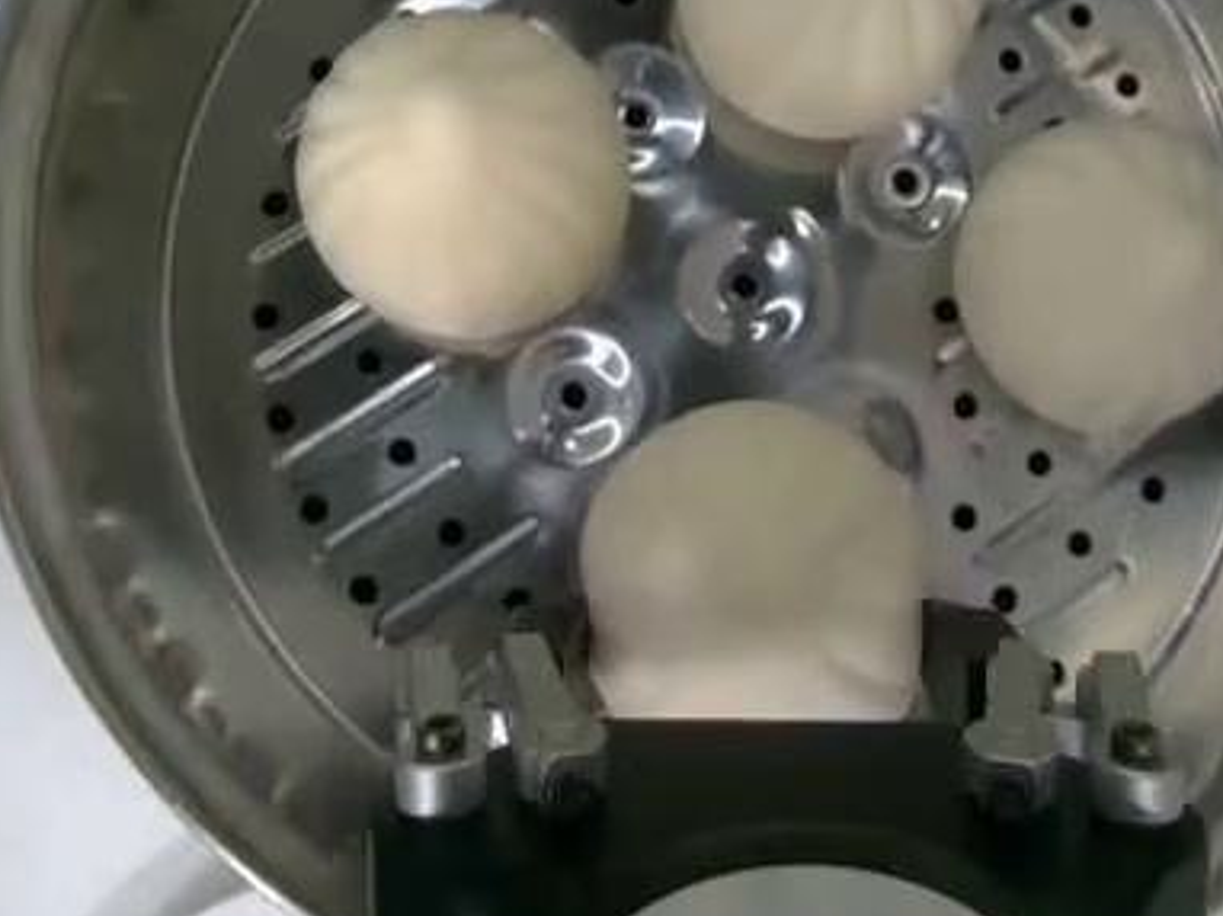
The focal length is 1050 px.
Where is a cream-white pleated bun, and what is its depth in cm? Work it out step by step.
Location: (459, 171)
Edges: (462, 14), (462, 344)
Span in pixels = 344 - 14 = 330 px
True span: about 7.3 cm
Distance from the camera = focal length * true span / span in pixels = 1050 * 7.3 / 330 = 23.2 cm
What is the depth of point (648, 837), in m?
0.14
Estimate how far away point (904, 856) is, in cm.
13.1
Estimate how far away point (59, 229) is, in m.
0.20
